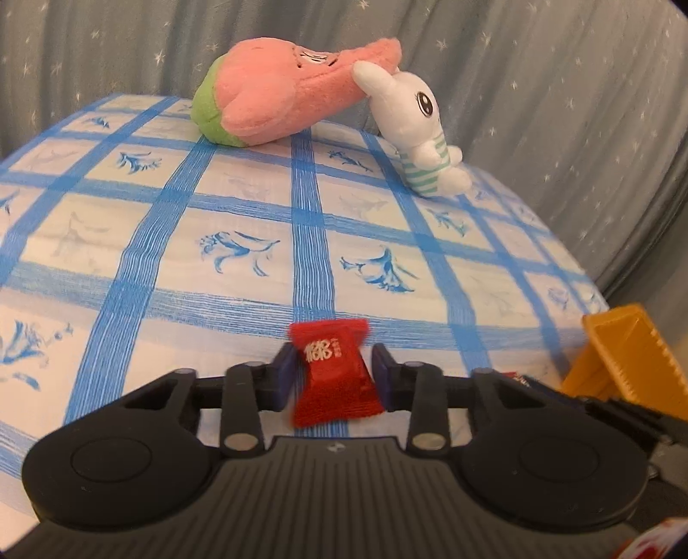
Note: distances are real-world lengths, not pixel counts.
Prompt: Say how far pixel (401, 233) is from pixel (382, 418). Round it.
Response: 19 centimeters or so.

Prompt: Find the distance between pixel (436, 123) and pixel (345, 80). Round it.
Response: It comes to 11 centimeters.

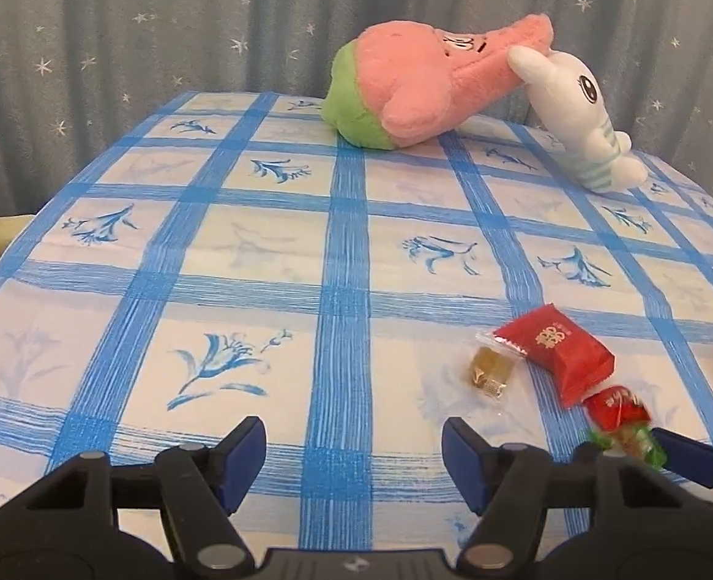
Prompt: Say how far pixel (640, 425) is from pixel (534, 242). Round it.
Response: 18 centimeters or so.

Prompt: Find the distance between pixel (705, 188) and pixel (302, 445). Round it.
Response: It comes to 91 centimeters.

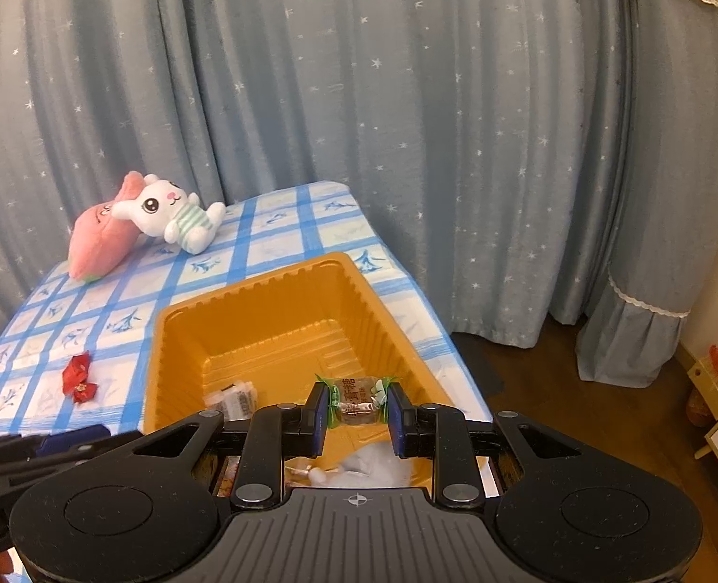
Prompt: Say how far pixel (170, 262) is from pixel (209, 295). Round it.
Response: 28 centimeters or so.

Prompt: Find the distance between pixel (195, 365) and pixel (590, 112). Round it.
Response: It comes to 114 centimeters.

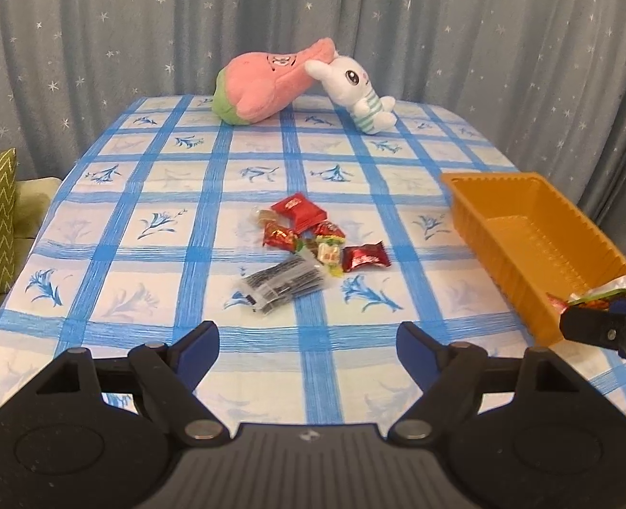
Prompt: Say how far pixel (151, 87) is from pixel (530, 333). Round it.
Response: 90 centimeters or so.

Prompt: Find the distance between pixel (523, 125) and pixel (147, 181). Round it.
Response: It comes to 114 centimeters.

